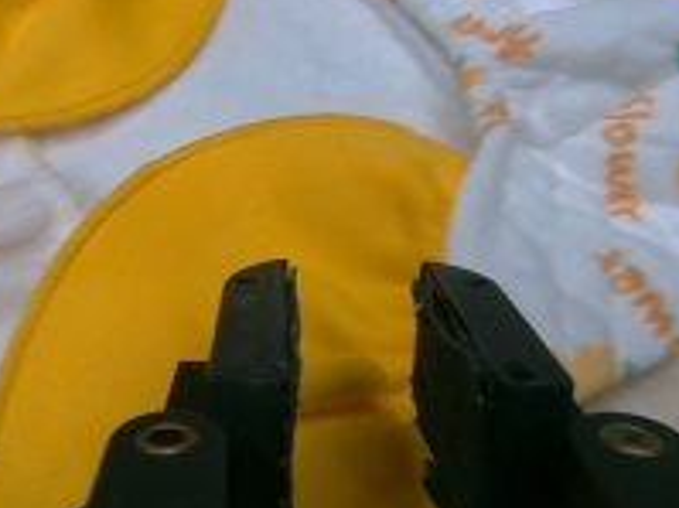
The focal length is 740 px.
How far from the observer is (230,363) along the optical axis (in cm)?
7.4

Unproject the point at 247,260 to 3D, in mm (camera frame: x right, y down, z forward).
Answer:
(-17, 1, 134)

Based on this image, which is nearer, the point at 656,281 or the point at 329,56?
the point at 656,281

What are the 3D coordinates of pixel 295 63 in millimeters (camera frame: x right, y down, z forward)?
(-10, -42, 164)

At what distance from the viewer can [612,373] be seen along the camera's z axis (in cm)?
12.3

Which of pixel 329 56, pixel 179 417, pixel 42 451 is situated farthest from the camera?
pixel 329 56

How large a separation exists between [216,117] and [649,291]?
0.295 ft

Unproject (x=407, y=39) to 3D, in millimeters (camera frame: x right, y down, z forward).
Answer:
(15, -48, 169)

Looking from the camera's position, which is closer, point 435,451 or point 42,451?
point 435,451

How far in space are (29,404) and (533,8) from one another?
0.416 ft

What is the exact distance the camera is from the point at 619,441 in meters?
0.069

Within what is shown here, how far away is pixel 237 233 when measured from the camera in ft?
0.445

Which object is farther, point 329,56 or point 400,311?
point 329,56

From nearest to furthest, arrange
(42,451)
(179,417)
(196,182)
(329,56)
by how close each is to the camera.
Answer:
(179,417), (42,451), (196,182), (329,56)

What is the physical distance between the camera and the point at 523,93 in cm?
15.0

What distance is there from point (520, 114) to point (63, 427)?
0.338 ft

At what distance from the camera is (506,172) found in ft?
0.468

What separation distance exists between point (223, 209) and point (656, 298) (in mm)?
78

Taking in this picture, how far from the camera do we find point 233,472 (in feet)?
0.232

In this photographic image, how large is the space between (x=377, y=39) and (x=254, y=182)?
0.171 feet

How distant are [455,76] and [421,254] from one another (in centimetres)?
5.0

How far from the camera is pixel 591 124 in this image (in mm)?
150

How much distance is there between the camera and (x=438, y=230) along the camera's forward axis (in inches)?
5.26
